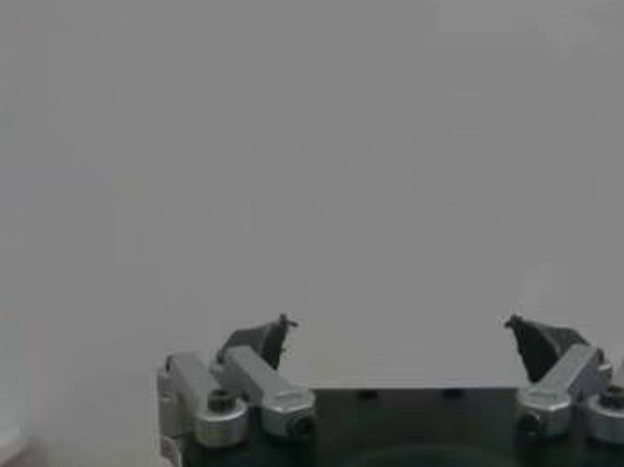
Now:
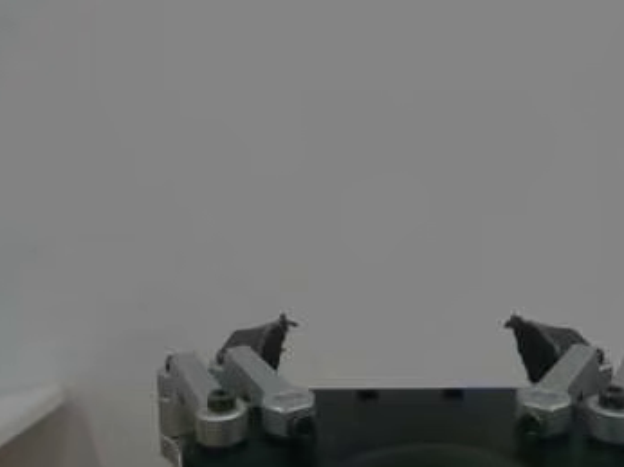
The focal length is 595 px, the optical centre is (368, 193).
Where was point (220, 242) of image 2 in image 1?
[190, 284]
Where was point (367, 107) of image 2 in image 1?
[337, 151]
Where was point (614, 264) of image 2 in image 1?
[582, 308]
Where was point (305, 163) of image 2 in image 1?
[276, 205]
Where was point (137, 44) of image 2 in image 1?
[109, 85]
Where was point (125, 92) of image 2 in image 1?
[96, 133]
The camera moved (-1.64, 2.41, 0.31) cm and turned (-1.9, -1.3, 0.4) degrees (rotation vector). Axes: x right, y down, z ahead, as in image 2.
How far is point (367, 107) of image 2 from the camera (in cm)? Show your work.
Match in image 1: (337, 151)
Lens distortion: small
Without the rotation = (337, 151) rotated by (1.9, 1.3, -0.4) degrees = (350, 131)
Shift in y = 131 - 107 = 24 px
Pixels from centre = 131 - 193 = -62 px
Depth = (focal length * move down - pixels from centre * move ahead) / shift = (595 * 2.41 - (-62) * 0.31) / 24 = (1433.95 - (-19.22)) / 24 = 1453.17 / 24 = 60.5 cm
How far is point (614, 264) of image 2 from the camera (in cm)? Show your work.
Match in image 1: (582, 308)
Lens distortion: small
Without the rotation = (582, 308) rotated by (1.9, 1.3, -0.4) degrees = (597, 287)
Shift in y = 287 - 264 = 23 px
Pixels from centre = 287 - 193 = 94 px
Depth = (focal length * move down - pixels from centre * move ahead) / shift = (595 * 2.41 - 94 * 0.31) / 23 = (1433.95 - 29.14) / 23 = 1404.81 / 23 = 61.1 cm
